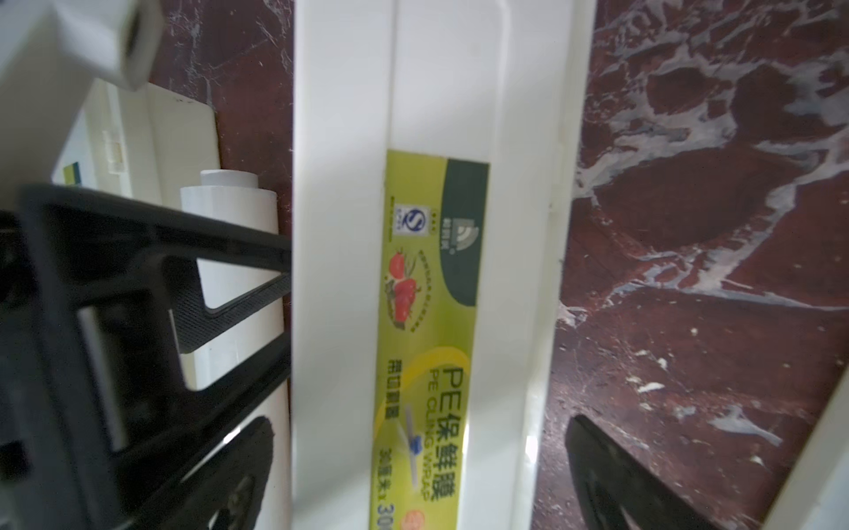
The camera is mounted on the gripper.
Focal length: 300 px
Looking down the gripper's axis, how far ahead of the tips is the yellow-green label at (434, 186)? 0.013 m ahead.
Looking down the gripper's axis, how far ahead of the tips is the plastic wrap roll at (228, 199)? 0.150 m ahead.
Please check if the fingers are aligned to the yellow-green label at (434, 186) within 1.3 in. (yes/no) no
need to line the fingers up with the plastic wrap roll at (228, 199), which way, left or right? Easy: left.
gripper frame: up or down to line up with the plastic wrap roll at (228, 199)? In the tool frame, the vertical direction toward the plastic wrap roll at (228, 199) is up.
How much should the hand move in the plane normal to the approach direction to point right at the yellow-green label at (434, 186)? Move the gripper 0.004 m right and 0.070 m up.
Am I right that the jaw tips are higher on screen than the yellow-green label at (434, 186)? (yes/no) No.
